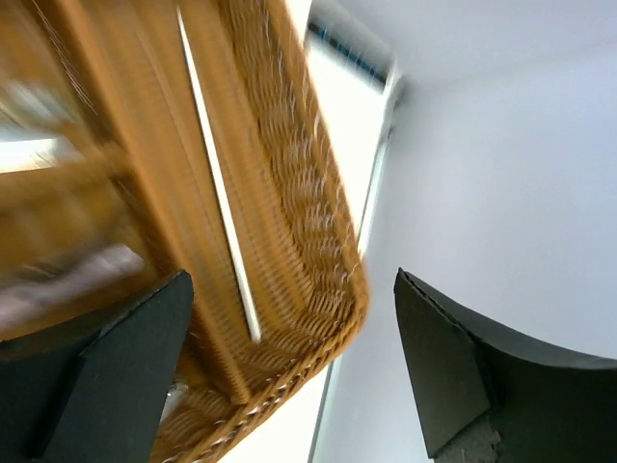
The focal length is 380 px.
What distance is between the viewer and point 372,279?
0.42 meters

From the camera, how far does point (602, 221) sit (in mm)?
273

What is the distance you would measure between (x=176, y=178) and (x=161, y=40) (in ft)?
0.29

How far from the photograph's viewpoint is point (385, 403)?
0.38 metres

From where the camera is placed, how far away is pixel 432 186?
0.39m

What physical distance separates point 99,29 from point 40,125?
68 mm

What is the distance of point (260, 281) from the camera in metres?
0.30

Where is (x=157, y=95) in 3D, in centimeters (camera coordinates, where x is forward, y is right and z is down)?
(24.1, -9.7, -9.1)

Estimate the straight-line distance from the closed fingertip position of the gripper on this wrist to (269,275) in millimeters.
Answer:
156

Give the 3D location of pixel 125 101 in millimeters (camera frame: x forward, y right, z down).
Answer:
(230, -112, -83)

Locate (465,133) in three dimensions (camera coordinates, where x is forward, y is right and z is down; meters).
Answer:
(0.372, 0.155, -0.103)

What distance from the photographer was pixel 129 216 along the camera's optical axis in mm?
234

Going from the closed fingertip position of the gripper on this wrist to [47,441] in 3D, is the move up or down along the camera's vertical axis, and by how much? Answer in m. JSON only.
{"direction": "down", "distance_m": 0.022}

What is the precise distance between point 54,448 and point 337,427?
387 millimetres

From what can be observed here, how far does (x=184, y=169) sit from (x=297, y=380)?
16.5cm

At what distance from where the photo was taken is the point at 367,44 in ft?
1.21

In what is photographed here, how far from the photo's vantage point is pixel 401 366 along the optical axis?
1.229 feet

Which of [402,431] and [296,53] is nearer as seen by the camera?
[296,53]

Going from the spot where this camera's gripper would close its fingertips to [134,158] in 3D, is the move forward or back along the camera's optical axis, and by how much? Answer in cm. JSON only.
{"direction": "forward", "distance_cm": 4.0}

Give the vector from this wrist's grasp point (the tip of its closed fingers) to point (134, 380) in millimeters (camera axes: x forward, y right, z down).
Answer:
(-49, -40, 22)

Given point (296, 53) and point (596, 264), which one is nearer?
point (296, 53)

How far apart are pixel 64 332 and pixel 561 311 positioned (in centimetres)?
31.6

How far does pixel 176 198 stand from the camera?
0.830 feet

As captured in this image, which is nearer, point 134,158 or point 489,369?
point 489,369

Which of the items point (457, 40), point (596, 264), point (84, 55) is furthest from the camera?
point (457, 40)

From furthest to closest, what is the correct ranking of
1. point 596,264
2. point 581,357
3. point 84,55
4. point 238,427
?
point 596,264 → point 238,427 → point 84,55 → point 581,357

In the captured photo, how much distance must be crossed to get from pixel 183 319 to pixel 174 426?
143mm
